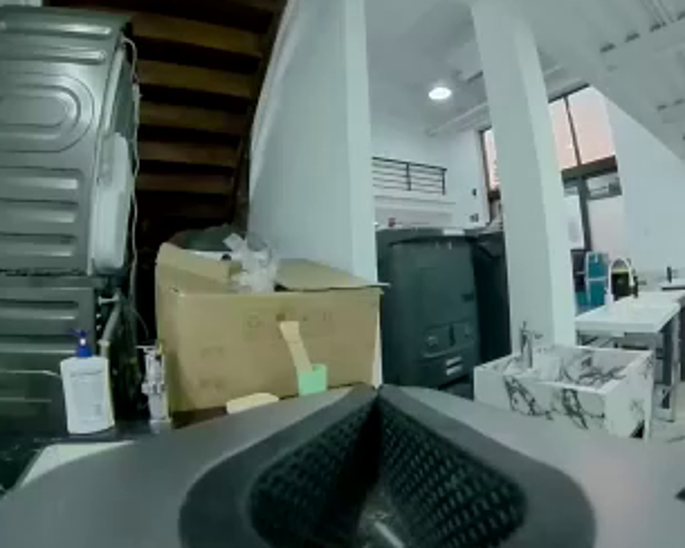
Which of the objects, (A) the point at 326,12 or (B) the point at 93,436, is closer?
(B) the point at 93,436

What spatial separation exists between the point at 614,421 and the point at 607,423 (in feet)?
0.187

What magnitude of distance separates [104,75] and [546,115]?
187.7cm

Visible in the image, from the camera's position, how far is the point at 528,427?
8.2 cm

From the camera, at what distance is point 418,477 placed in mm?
91

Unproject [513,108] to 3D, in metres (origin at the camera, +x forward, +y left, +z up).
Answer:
(1.417, -0.838, 0.796)

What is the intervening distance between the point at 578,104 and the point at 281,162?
21.177ft

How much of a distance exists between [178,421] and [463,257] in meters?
1.330

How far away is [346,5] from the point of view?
1162 millimetres

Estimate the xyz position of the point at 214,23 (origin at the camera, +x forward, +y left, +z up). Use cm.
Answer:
(155.5, 75.8, 137.7)

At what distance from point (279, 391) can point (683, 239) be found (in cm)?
597.1

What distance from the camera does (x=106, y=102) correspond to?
0.861 m

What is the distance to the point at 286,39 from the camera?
186.6 centimetres

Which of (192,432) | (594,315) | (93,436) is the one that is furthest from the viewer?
(594,315)

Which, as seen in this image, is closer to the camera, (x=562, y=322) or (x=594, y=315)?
(x=562, y=322)

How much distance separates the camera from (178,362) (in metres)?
0.740

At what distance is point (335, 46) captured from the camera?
124.1 centimetres

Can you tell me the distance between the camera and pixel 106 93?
855 millimetres

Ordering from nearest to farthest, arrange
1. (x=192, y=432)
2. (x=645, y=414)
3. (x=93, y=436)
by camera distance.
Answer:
(x=192, y=432) < (x=93, y=436) < (x=645, y=414)

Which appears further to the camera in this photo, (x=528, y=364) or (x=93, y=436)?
(x=528, y=364)

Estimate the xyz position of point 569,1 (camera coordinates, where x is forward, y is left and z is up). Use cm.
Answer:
(159.1, -157.1, 185.6)

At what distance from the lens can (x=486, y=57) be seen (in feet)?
4.970

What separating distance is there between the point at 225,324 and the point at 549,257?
1318mm
